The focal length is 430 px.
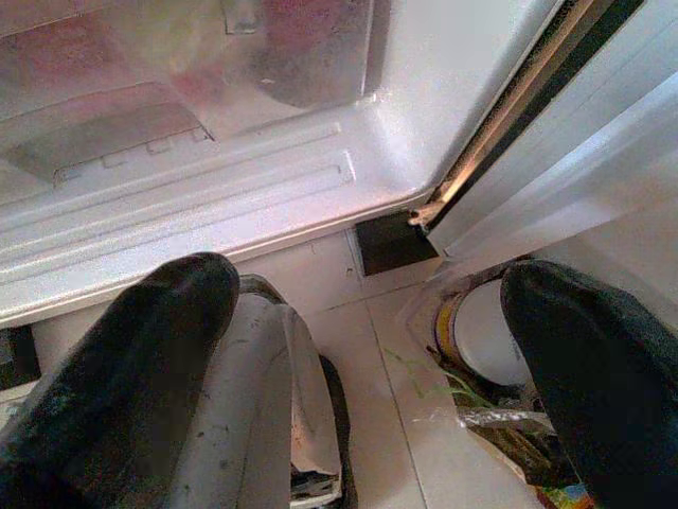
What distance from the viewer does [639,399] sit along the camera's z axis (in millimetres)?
63

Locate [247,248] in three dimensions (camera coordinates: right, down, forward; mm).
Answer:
(-91, 2, 444)

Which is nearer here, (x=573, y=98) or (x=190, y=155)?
(x=573, y=98)

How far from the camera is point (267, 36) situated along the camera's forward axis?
0.32m

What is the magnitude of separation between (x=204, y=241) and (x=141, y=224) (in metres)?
0.07

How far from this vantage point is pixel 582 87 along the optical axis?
17.9 cm

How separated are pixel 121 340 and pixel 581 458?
78mm

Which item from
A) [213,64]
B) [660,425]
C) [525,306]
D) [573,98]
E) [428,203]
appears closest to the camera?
[660,425]

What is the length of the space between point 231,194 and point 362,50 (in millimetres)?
187

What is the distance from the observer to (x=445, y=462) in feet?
1.78

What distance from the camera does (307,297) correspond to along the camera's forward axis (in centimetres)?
55.6

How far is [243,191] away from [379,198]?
13.9 centimetres

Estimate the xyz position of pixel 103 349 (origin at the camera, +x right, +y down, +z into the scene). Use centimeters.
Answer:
(-3.3, 1.5, 6.1)

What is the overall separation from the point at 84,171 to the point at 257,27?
0.26 metres

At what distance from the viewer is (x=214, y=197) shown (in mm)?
437

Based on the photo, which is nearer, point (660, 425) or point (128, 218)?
point (660, 425)

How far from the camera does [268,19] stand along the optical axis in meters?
0.30

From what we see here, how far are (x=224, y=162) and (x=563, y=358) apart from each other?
40.5 cm

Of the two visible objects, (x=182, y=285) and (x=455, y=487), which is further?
(x=455, y=487)

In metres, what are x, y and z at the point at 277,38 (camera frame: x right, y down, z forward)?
(-0.044, -0.157, 0.323)

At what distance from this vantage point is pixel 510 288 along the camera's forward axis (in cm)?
9.9

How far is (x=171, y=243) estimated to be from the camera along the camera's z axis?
0.44m

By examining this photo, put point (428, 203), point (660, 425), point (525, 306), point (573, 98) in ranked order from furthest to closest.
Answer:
point (428, 203), point (573, 98), point (525, 306), point (660, 425)
